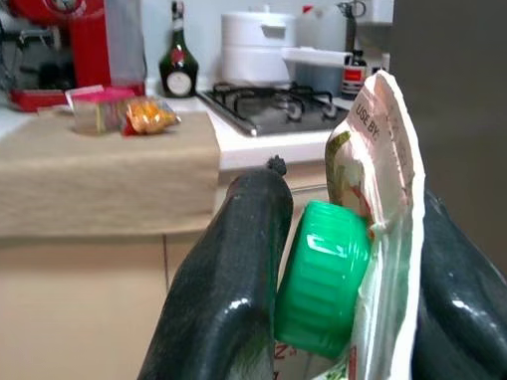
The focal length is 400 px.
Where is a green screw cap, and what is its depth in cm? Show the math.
Position in the image: (329, 258)
Edges: (305, 349), (340, 207)
Span in pixels = √((340 − 305)² + (349 − 207)²) = 146 px
Actual span ≈ 2.8 cm
Distance from the camera = focal length × actual span ÷ span in pixels = 400 × 2.8 ÷ 146 = 7.7 cm
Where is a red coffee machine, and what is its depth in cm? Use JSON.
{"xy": [88, 11], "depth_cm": 79.2}
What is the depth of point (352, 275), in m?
0.075
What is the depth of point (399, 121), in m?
0.080
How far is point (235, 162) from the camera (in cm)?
62.5
